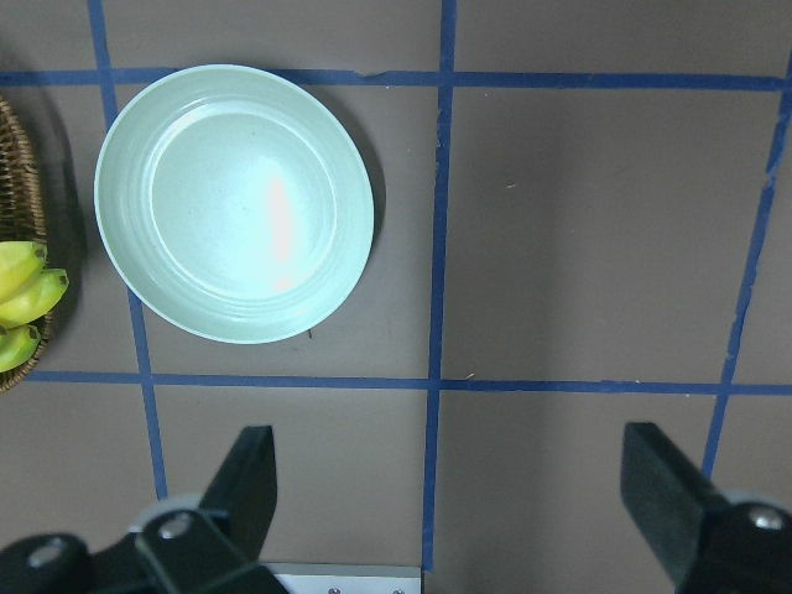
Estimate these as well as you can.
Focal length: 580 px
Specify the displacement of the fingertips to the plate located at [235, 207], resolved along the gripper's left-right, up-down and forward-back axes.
Left: 14.2 centimetres, up: 4.7 centimetres, forward: 27.7 centimetres.
